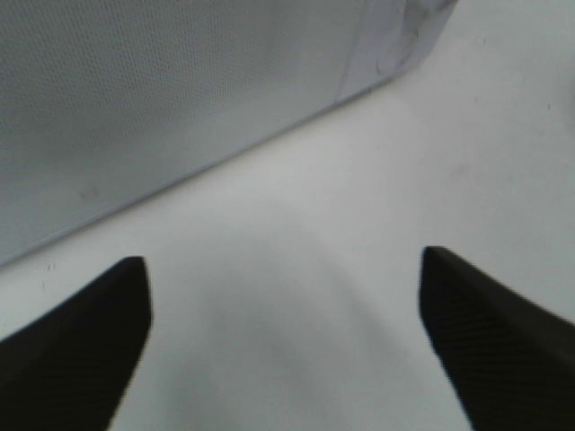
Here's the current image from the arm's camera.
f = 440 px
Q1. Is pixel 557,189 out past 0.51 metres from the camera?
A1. No

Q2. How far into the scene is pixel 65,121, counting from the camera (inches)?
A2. 8.0 inches

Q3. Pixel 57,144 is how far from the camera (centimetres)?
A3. 21.0 centimetres

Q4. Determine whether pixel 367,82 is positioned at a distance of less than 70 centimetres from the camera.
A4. Yes

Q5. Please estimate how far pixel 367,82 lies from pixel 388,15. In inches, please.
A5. 2.4 inches

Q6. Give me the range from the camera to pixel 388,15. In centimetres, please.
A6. 28.5 centimetres

